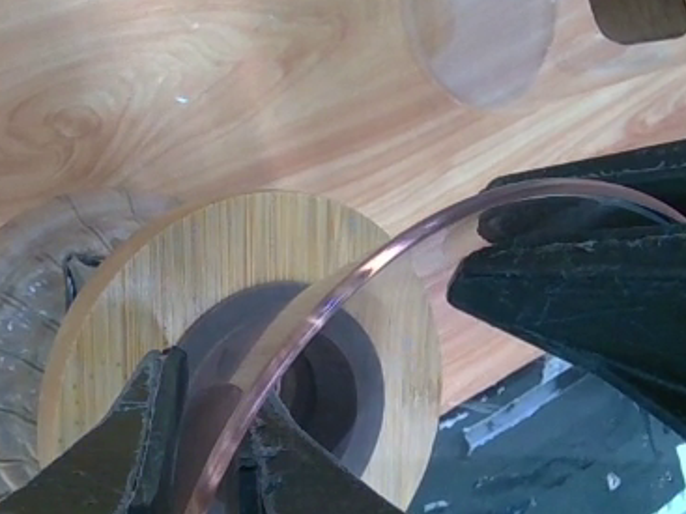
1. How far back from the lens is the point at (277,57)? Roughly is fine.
Looks like 11 in.
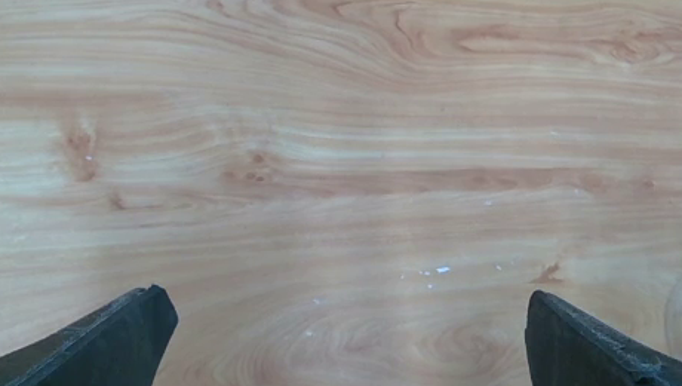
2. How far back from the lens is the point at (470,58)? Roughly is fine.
Looks like 17 in.
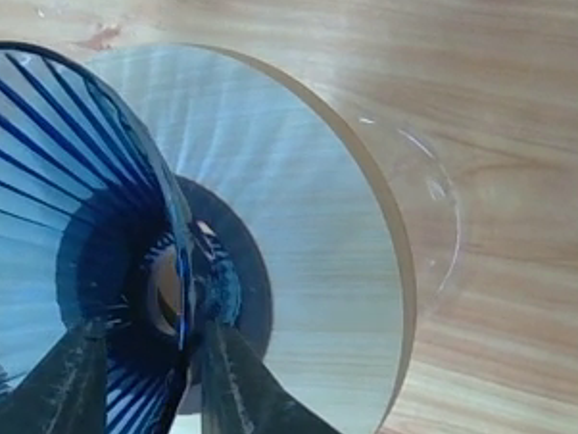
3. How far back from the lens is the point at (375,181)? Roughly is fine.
Looks like 7 in.
